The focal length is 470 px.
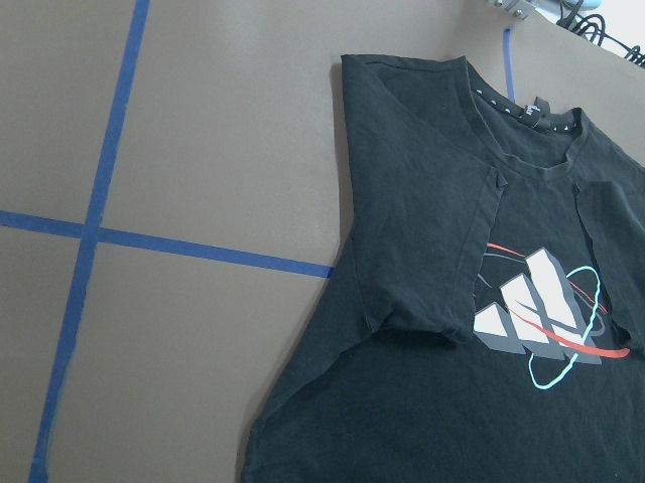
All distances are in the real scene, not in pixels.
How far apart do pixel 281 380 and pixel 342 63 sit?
29.1cm

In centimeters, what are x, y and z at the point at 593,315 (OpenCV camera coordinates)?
(28.1, 7.4, 48.7)

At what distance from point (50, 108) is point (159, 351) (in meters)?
0.183

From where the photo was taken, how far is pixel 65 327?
285 millimetres

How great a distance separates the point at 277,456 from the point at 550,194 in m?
0.398

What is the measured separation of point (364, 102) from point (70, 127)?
0.793 feet

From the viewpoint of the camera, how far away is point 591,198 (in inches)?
20.90

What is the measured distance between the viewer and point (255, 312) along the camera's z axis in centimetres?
33.9

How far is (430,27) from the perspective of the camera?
520 millimetres

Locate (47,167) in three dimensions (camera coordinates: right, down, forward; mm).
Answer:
(-181, -51, 308)

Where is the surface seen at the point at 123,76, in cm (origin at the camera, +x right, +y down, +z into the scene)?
(-14.9, -12.5, 34.9)

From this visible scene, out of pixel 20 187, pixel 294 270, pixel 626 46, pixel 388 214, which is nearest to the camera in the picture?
pixel 20 187

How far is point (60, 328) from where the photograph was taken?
284 millimetres

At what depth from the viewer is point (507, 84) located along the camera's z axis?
0.550m

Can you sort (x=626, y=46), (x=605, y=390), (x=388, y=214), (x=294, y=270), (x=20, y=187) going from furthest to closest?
(x=626, y=46), (x=605, y=390), (x=388, y=214), (x=294, y=270), (x=20, y=187)

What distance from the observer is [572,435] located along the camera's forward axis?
16.81 inches

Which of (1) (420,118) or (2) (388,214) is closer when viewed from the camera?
(2) (388,214)

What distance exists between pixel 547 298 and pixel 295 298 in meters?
0.267

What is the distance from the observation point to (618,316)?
499mm

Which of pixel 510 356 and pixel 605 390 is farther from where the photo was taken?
pixel 605 390

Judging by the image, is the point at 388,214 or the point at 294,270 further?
the point at 388,214

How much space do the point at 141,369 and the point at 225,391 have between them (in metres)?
0.056

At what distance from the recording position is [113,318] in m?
0.298
